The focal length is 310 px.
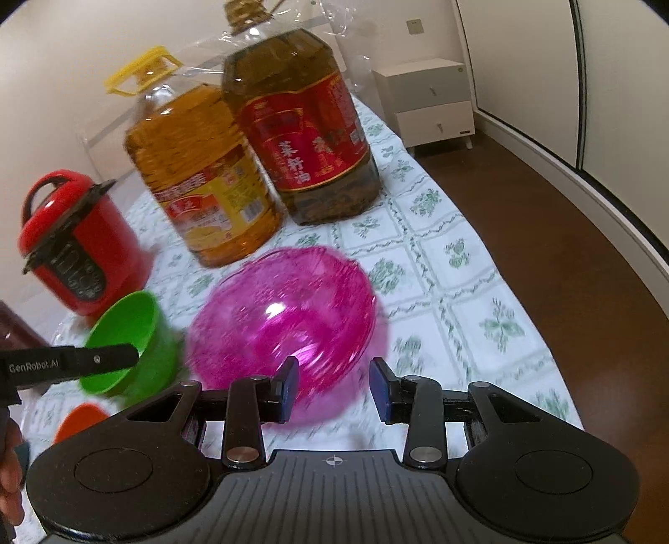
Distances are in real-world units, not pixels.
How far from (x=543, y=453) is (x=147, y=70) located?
502 mm

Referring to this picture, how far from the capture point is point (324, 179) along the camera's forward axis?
1.289 ft

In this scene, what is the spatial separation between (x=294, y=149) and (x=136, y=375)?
12.34 inches

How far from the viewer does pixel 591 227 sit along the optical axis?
873mm

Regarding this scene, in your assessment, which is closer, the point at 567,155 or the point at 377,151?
the point at 377,151

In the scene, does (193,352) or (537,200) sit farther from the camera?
(537,200)

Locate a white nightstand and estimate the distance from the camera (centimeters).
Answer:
[431,101], 125.2 centimeters

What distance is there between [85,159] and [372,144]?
184.2 centimetres

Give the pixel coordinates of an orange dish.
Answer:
(80,421)

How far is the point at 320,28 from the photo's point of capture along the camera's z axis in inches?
44.93

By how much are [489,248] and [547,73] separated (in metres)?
0.788

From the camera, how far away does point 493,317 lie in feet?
0.845

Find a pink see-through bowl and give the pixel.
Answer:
(280, 318)

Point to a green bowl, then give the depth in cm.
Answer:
[130, 335], 35.3 cm

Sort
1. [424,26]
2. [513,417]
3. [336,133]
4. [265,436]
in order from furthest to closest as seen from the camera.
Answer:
[424,26], [336,133], [265,436], [513,417]

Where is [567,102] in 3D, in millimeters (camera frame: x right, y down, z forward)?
(877, -703, 769)

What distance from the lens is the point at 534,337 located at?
227 mm

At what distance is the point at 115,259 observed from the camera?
444 millimetres

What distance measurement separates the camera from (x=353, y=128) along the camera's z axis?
373 mm

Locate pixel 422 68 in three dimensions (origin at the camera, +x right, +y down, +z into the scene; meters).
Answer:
(0.411, -1.031, 1.158)

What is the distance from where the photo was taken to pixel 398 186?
0.449 meters
